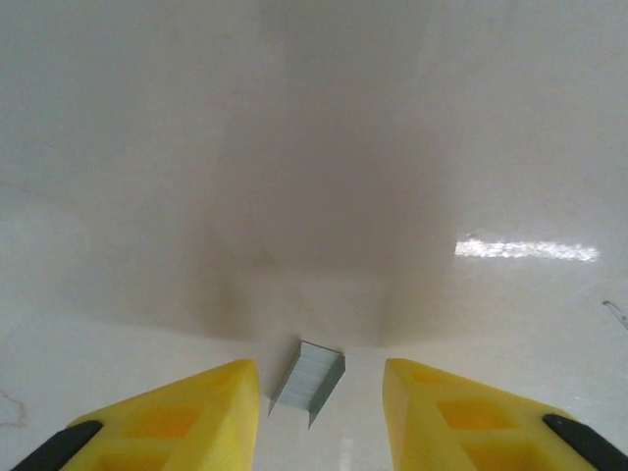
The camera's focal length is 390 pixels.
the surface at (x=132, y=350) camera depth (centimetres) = 10.7
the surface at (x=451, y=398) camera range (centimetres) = 7.1
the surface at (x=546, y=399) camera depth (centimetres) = 10.8
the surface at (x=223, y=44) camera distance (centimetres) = 6.8
